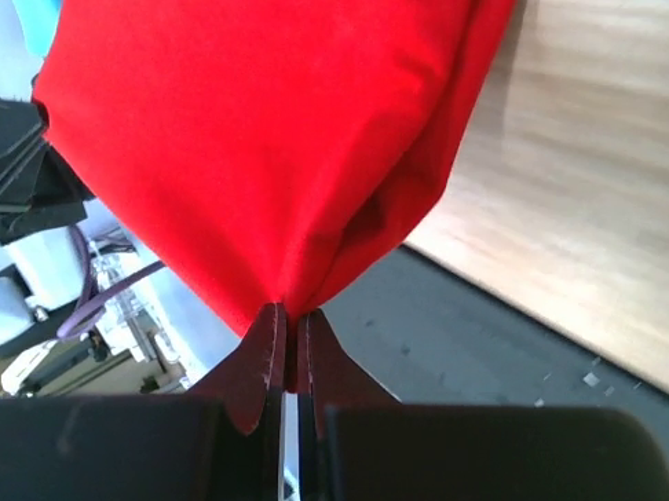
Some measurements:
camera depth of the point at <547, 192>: 0.155 metres.
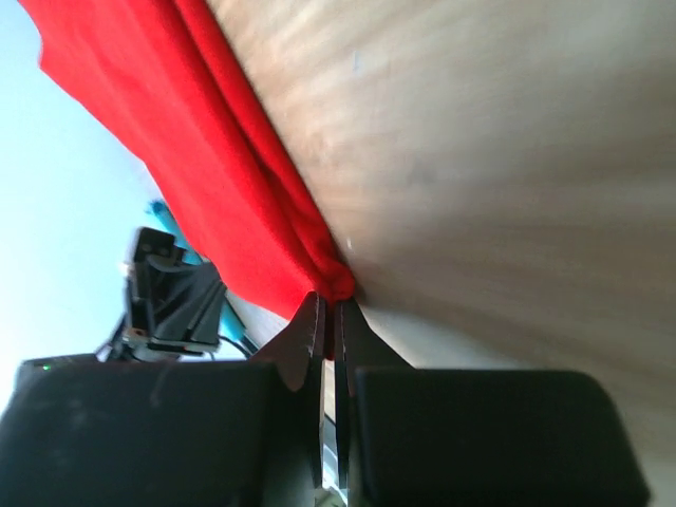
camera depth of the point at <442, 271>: 0.095 metres.
